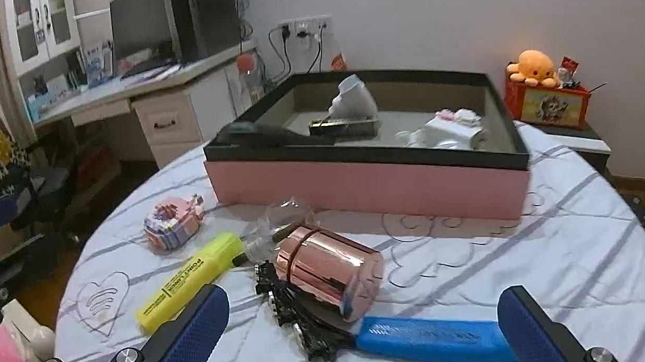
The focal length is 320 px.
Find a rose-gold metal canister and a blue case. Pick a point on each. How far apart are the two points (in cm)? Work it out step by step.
Rose-gold metal canister: pixel (330, 267), depth: about 17.0 cm
Blue case: pixel (447, 342), depth: about 15.1 cm
Difference in the image plane: about 7.1 cm
Depth difference = 17.0 - 15.1 = 1.9 cm
Total distance = sqrt(difference in the image plane^2 + depth difference^2) = sqrt(7.1^2 + 1.9^2) = 7.3 cm
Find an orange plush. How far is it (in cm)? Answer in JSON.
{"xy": [534, 66], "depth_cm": 96.0}
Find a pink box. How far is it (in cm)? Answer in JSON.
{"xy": [377, 175], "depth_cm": 24.3}
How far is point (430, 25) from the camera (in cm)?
113.0
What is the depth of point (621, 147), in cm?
121.3
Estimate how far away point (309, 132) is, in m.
0.39
